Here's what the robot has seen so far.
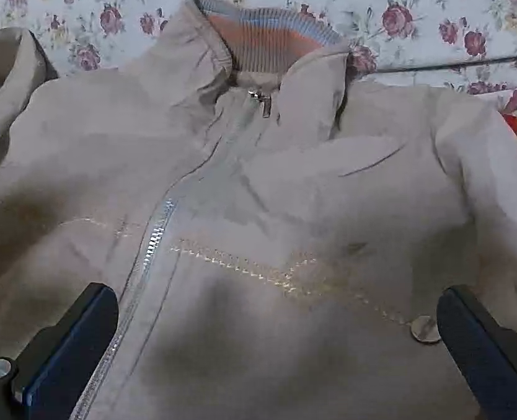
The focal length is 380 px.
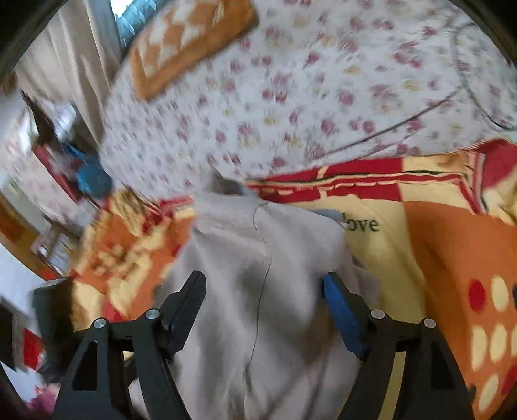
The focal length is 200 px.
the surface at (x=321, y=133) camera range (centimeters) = 29.4
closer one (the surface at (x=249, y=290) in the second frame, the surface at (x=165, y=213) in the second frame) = surface at (x=249, y=290) in the second frame
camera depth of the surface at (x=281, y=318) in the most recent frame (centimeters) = 11.5
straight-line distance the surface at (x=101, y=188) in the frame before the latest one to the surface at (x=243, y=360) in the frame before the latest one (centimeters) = 14.5
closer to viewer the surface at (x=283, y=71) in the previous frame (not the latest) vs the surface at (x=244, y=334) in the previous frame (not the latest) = surface at (x=244, y=334) in the previous frame (not the latest)
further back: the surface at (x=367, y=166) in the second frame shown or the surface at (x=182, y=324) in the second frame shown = surface at (x=367, y=166) in the second frame shown
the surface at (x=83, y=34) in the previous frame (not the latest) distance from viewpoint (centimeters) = 32.3
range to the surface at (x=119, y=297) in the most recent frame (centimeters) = 39.9
